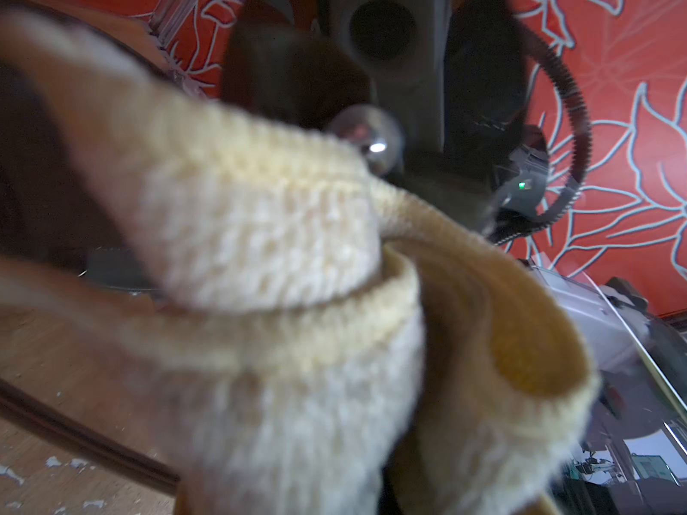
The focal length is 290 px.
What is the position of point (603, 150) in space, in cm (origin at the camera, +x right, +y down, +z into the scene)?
(43.3, -16.9, 49.7)

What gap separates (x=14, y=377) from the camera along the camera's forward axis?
225 mm

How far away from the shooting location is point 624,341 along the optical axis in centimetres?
25.9

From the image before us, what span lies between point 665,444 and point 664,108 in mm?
457

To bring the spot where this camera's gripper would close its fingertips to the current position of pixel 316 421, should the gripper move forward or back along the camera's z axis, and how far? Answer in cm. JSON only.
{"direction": "back", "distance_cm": 4.4}

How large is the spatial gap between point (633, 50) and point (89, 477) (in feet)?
2.678

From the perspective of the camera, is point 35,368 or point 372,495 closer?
point 372,495

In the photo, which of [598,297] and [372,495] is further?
[598,297]

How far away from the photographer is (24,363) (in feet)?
0.759

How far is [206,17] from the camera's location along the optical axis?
0.567 metres

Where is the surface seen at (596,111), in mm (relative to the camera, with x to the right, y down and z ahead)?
(407, -222, 478)

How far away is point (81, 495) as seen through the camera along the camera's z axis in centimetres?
23.2

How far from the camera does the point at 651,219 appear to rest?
1.705ft

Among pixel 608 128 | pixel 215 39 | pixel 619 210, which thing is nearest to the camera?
pixel 608 128

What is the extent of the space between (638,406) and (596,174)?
394 millimetres

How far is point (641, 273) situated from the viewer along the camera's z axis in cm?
55.9

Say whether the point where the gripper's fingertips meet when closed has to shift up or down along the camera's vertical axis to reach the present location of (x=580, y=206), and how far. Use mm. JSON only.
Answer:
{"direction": "up", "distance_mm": 135}

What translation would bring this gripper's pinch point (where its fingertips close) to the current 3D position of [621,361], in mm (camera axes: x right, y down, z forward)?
(243, 36, 165)

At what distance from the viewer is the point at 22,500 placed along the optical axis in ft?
0.681

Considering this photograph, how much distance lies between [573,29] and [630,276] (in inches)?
16.70

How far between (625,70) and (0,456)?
829 mm

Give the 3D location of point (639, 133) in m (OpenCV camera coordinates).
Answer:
(0.472, -0.187, 0.475)

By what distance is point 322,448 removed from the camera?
53 millimetres

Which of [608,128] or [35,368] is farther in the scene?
[608,128]

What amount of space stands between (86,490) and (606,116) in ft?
2.586

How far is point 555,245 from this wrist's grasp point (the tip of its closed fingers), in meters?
0.639

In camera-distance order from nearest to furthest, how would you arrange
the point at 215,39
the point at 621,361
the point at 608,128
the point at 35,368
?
the point at 35,368, the point at 621,361, the point at 608,128, the point at 215,39
